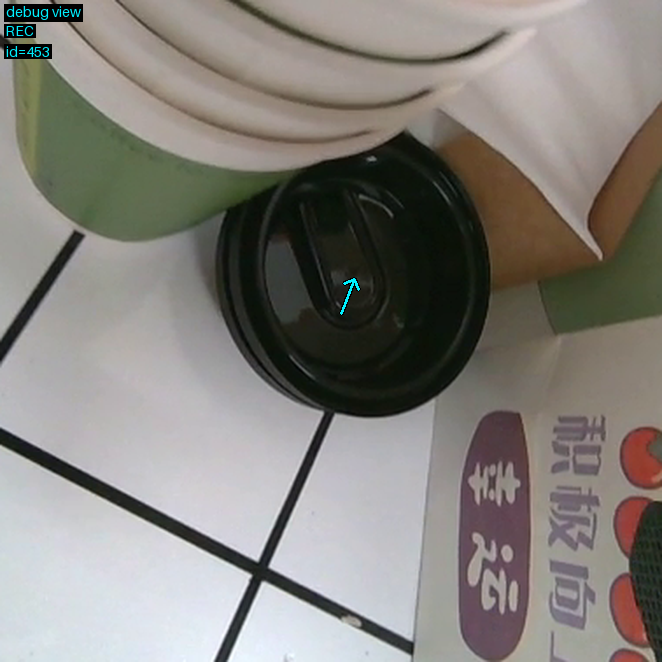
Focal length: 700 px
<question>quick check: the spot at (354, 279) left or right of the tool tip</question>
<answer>Right.</answer>
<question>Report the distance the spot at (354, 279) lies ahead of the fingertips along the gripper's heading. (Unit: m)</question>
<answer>About 0.134 m.</answer>
